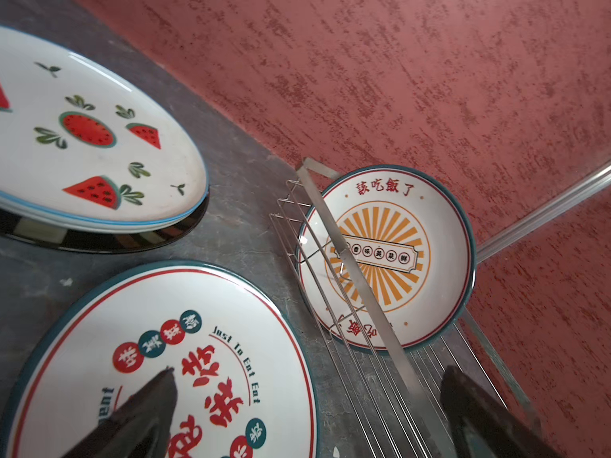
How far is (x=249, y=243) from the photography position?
0.346 meters

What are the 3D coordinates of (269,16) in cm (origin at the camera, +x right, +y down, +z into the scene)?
(-5.9, -32.7, 44.2)

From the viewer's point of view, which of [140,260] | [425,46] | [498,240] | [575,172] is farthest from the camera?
[498,240]

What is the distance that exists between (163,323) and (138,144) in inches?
6.80

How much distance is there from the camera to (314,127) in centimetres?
56.7

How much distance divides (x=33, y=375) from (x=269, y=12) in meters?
0.508

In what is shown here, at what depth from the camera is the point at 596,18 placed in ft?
1.563

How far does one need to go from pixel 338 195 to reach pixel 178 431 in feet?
0.876

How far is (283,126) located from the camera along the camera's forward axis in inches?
22.10

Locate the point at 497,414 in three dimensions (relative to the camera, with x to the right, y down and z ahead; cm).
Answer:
(5.1, 4.6, 7.0)

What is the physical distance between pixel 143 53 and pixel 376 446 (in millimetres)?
616

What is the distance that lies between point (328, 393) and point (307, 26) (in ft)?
1.690

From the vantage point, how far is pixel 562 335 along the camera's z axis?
0.658 m

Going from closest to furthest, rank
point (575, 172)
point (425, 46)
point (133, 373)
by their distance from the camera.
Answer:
point (133, 373), point (425, 46), point (575, 172)

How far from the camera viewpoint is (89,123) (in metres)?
0.244

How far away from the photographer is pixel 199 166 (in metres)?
0.302

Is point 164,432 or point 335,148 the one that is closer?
point 164,432

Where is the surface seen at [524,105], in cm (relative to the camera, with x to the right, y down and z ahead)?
(47.3, -24.9, 57.1)

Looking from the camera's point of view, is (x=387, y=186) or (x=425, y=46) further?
(x=425, y=46)

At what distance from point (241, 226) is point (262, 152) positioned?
0.220 metres

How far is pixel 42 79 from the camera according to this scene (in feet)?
0.777

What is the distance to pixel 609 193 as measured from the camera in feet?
2.292

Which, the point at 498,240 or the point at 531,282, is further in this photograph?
the point at 498,240
